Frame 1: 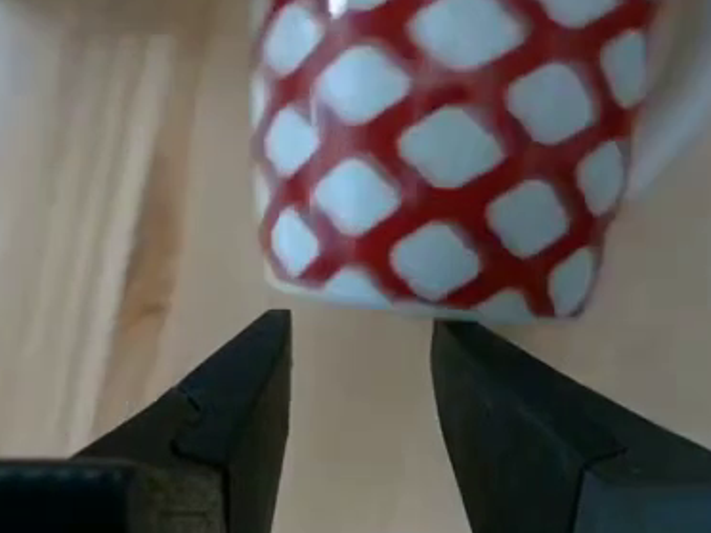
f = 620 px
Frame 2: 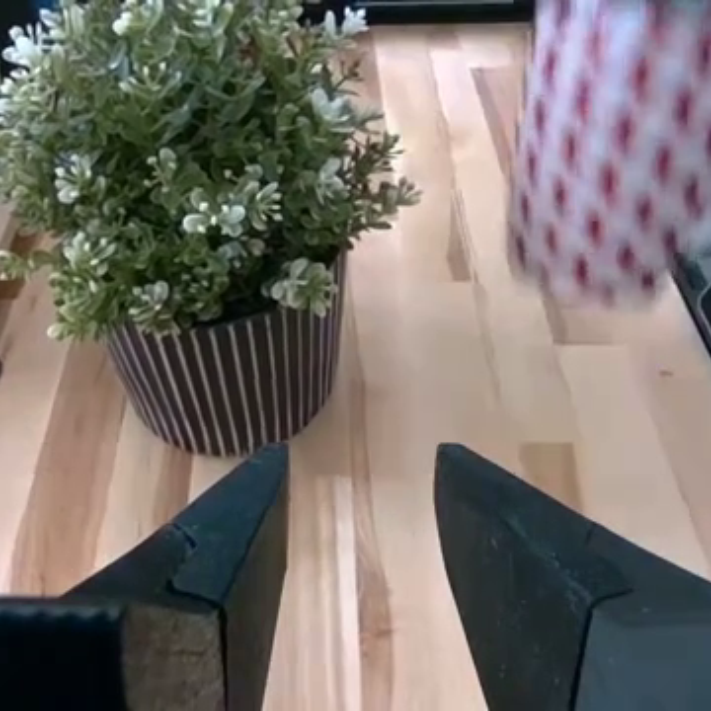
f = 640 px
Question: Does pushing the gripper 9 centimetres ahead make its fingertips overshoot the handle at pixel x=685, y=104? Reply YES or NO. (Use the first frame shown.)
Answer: YES

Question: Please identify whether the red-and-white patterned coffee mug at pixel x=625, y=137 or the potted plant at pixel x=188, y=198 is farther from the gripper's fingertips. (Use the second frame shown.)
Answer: the red-and-white patterned coffee mug

